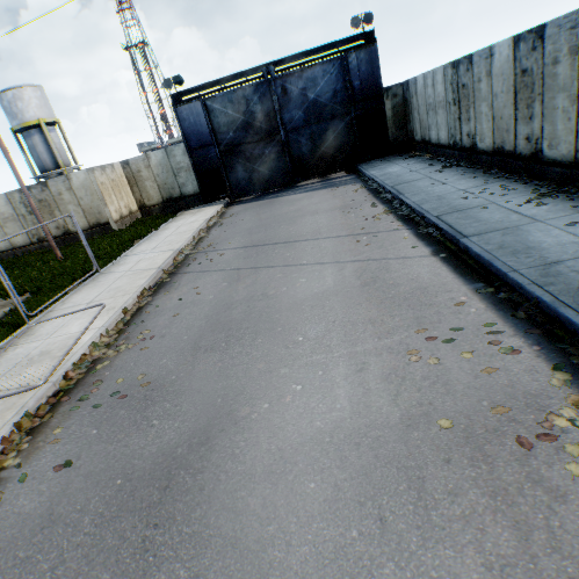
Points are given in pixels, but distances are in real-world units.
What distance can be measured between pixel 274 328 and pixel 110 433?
9.59ft

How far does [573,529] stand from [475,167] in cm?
1237

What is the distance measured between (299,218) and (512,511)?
37.7 ft

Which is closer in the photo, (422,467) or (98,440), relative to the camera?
(422,467)

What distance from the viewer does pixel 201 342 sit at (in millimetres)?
6587

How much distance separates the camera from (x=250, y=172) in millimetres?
21588

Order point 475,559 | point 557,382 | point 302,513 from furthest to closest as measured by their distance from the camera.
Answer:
1. point 557,382
2. point 302,513
3. point 475,559

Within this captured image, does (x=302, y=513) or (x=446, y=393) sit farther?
(x=446, y=393)

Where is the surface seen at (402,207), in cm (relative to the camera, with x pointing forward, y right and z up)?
(1145, 337, 250)

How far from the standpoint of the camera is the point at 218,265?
10.7m

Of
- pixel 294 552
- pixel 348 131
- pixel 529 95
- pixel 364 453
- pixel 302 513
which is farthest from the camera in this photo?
pixel 348 131

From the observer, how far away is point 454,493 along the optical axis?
3.13 metres

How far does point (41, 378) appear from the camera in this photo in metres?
6.28

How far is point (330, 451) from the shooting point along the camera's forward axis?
3790 mm

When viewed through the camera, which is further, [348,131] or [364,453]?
[348,131]

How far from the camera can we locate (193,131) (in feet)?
67.9

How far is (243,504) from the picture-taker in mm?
3459

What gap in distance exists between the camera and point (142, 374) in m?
6.07

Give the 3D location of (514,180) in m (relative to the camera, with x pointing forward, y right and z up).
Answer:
(10.27, 5.98, 2.92)

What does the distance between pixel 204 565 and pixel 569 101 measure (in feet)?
34.2

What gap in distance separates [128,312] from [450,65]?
1359cm

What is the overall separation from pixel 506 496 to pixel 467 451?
1.54 feet

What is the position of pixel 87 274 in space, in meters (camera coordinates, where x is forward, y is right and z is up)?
(12.09, -6.78, 0.51)
